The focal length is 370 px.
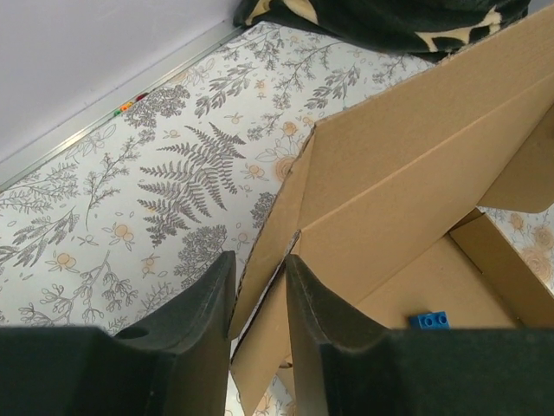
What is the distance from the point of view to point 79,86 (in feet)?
1.30

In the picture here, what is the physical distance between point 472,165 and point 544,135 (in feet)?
0.31

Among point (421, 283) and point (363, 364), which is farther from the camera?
point (421, 283)

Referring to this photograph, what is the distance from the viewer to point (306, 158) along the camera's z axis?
4.63 inches

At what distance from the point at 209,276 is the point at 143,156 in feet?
1.06

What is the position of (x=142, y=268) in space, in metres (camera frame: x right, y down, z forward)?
(-0.131, 0.059, 0.358)

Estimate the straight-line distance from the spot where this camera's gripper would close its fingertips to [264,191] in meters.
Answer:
0.27

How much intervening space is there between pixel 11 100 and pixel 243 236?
10.14 inches

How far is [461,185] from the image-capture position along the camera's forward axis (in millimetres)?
276

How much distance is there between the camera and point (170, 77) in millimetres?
450

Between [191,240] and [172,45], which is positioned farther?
[172,45]

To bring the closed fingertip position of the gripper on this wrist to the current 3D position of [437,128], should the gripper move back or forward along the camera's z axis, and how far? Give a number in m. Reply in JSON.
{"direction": "forward", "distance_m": 0.022}

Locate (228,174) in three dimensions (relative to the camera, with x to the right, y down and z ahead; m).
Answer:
(-0.054, -0.037, 0.413)

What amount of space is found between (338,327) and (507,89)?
0.18 m

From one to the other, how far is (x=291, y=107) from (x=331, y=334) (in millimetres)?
421

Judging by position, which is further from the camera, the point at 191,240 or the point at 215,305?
the point at 191,240

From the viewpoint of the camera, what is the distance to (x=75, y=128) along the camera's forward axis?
0.40 m

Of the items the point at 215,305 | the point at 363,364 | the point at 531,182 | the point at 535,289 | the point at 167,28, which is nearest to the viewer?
the point at 363,364

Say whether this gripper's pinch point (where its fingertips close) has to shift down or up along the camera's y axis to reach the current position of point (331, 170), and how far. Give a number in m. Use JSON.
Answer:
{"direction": "up", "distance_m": 0.034}

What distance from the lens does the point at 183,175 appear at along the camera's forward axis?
1.320ft

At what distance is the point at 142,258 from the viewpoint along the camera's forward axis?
361mm

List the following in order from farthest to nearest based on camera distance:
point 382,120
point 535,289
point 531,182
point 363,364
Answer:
point 535,289 → point 531,182 → point 382,120 → point 363,364

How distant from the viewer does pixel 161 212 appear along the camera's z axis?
382 millimetres

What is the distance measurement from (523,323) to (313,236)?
0.36m

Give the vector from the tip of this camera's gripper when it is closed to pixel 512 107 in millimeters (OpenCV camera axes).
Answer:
(144, -79, 71)

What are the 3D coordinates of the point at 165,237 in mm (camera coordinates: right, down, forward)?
(-113, 29, 374)

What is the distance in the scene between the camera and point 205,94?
0.45m
